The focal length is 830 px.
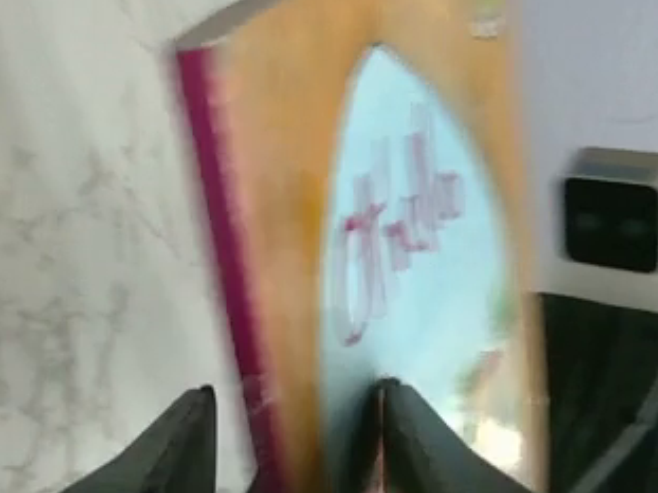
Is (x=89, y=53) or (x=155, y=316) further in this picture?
(x=155, y=316)

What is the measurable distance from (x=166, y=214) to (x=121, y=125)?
0.176ft

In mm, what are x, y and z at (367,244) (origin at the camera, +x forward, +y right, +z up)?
(138, 6, 0)

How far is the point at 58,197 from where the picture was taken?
1.137 feet

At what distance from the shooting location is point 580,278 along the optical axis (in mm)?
329

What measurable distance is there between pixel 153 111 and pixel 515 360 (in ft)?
0.89

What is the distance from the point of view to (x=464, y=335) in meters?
0.18

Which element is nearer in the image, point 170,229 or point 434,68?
point 434,68

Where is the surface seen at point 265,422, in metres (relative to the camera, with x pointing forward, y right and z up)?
(0.111, -0.009, -0.024)

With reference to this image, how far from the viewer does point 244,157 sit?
0.10 m

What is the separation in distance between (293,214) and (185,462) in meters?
0.04

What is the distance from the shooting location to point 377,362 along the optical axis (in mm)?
143

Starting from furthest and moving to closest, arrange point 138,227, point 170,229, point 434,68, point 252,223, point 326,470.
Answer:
point 170,229, point 138,227, point 434,68, point 326,470, point 252,223

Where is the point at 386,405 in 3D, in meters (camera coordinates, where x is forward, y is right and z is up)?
(0.136, 0.009, -0.026)

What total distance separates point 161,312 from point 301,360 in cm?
30.6

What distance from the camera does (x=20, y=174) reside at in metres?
0.33

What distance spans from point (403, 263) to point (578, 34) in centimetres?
51.6

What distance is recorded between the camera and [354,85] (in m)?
0.13

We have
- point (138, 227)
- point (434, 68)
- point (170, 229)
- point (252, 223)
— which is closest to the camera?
point (252, 223)

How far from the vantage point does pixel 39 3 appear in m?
0.35

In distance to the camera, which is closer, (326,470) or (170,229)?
(326,470)

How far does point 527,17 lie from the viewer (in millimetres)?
616

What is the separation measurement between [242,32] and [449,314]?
8.9 centimetres
